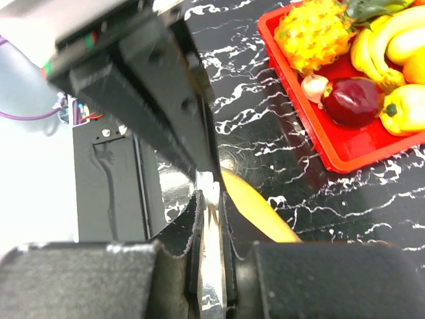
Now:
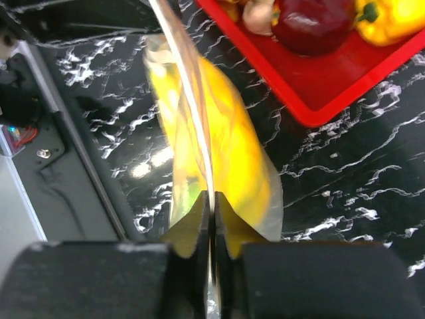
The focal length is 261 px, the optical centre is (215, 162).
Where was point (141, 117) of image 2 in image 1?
hidden
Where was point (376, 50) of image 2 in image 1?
[390, 136]
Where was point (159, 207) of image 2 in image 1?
hidden
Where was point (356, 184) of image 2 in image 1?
[355, 230]
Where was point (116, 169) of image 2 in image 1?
[161, 163]
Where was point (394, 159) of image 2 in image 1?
[387, 219]
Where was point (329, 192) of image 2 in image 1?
[332, 231]
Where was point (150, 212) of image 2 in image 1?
[179, 207]
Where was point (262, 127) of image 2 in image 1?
[293, 166]
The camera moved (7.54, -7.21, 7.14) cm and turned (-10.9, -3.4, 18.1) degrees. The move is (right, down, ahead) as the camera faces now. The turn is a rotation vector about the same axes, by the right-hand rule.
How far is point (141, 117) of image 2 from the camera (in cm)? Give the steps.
Match in image 1: hidden, so can't triangulate
Estimated depth ≈ 39.2 cm
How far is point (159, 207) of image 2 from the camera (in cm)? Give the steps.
Match in image 1: hidden, so can't triangulate
Estimated depth ≈ 38.2 cm
